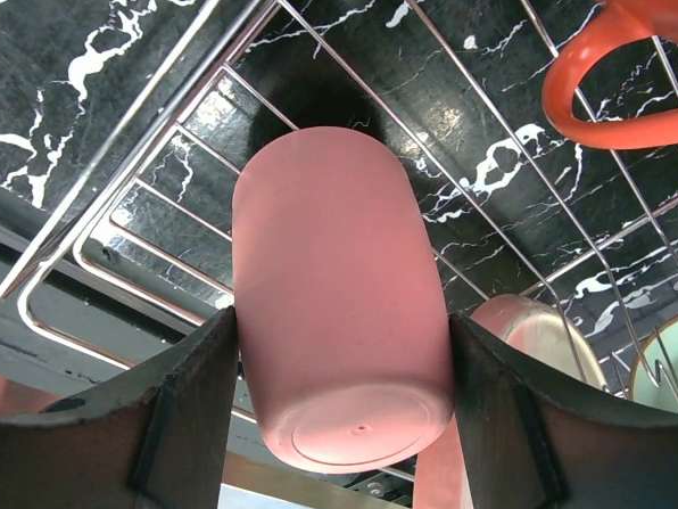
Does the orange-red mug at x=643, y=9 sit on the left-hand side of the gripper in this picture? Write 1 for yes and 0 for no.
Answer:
0
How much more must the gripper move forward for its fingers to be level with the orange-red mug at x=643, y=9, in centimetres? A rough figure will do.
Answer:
5 centimetres
